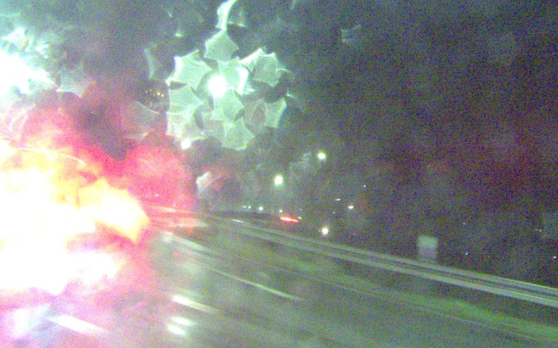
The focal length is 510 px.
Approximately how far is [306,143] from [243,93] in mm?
14676

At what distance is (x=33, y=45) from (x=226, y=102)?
39.6m

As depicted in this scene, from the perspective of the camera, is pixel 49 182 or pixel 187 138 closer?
pixel 49 182

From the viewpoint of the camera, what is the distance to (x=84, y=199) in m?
5.08

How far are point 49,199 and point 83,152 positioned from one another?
2.31 ft

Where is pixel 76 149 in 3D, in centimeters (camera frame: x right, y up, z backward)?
(-206, 24, -527)

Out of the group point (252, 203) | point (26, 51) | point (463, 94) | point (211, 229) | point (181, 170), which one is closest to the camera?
point (26, 51)

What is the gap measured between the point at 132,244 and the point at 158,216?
64.6 ft

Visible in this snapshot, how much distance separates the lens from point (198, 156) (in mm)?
28702

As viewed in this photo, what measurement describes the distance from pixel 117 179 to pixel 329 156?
76.5 ft

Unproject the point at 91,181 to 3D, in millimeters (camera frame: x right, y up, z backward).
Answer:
(-1886, -70, -5182)

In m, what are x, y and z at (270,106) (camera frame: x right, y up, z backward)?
(-0.55, 4.15, -32.83)

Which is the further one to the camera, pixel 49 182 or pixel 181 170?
pixel 181 170

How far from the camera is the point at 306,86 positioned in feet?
99.6

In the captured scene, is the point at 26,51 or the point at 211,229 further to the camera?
the point at 211,229

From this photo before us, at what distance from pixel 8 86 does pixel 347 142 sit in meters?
22.6

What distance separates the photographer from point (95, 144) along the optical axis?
5.18m

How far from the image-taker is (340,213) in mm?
19791

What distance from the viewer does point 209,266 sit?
390 inches

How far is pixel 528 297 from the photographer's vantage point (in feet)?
27.5

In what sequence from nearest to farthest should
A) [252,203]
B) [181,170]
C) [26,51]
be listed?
[26,51], [181,170], [252,203]

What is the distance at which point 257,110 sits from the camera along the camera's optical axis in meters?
36.8

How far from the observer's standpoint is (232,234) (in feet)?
52.4
